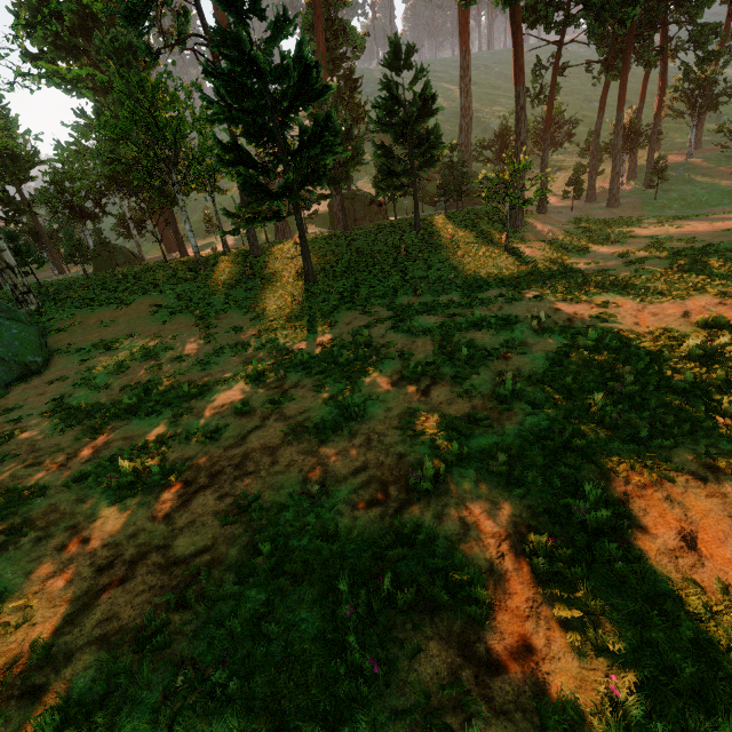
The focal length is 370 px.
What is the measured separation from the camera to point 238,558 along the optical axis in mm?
5914

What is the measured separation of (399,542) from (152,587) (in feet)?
12.6

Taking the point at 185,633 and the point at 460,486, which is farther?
the point at 460,486

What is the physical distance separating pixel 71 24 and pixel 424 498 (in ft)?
169

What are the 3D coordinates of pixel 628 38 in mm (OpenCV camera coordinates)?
(21146, -26398, 29484)

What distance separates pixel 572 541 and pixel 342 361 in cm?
842

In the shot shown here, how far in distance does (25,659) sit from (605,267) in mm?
22757

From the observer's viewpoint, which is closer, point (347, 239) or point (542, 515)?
point (542, 515)

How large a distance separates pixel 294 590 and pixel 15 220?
5679cm

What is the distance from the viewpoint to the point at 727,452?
617 cm

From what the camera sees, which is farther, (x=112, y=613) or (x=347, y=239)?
(x=347, y=239)

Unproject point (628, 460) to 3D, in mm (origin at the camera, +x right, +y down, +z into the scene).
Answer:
(4552, 1637, 6348)

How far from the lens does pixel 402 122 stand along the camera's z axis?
25.9m

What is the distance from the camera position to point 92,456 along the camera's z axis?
9.10 metres

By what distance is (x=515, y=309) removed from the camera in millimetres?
14594

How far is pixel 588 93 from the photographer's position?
67.7 meters

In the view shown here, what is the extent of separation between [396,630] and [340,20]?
173ft

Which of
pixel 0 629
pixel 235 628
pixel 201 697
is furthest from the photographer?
pixel 0 629

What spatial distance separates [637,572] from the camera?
4598 millimetres

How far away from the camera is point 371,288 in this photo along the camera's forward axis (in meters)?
19.8

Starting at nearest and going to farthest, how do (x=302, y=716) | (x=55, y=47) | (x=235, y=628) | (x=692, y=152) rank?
(x=302, y=716)
(x=235, y=628)
(x=55, y=47)
(x=692, y=152)

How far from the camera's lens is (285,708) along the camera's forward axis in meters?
3.96

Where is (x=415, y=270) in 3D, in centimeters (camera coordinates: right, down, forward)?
(291, -559, 2142)
